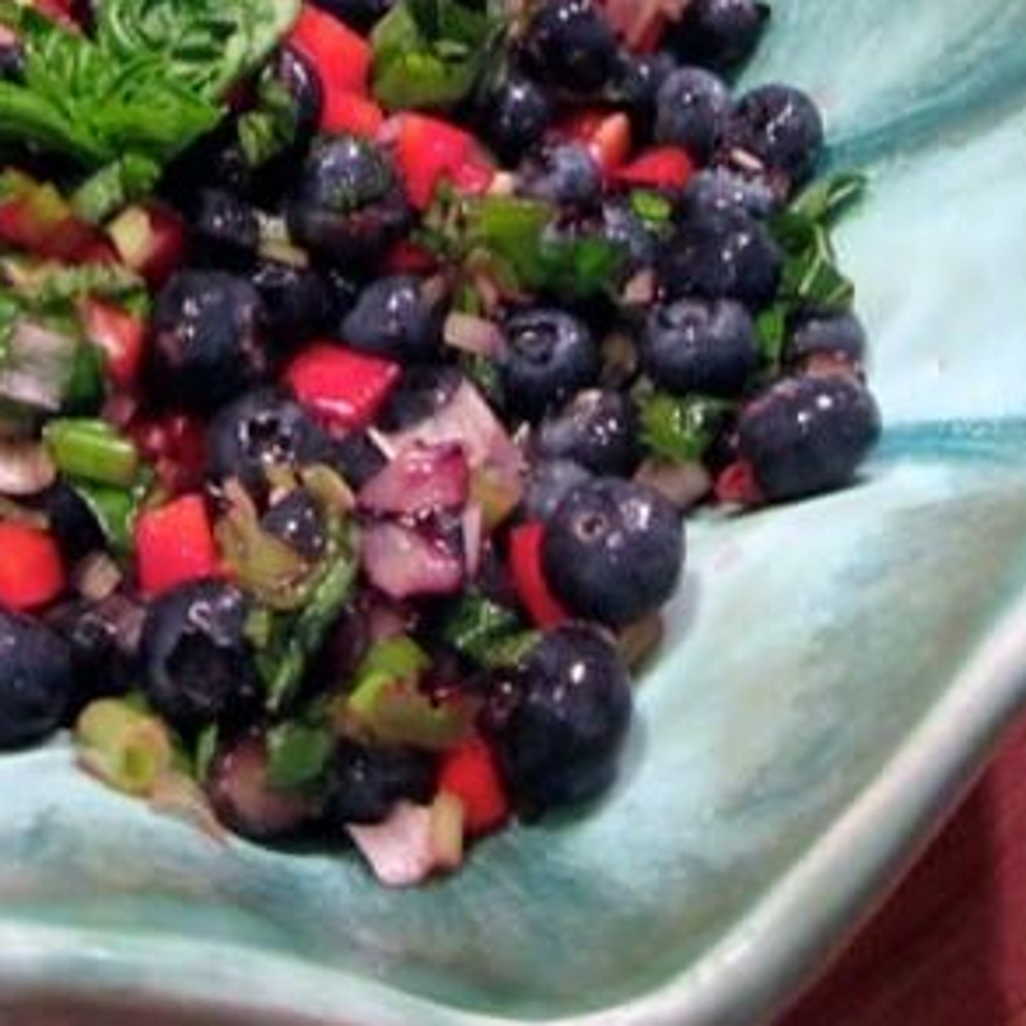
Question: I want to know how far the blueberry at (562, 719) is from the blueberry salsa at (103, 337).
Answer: Roughly 2.2 in.

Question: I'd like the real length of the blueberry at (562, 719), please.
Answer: Roughly 0.6 in.

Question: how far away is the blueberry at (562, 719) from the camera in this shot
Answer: Roughly 11.1 in.

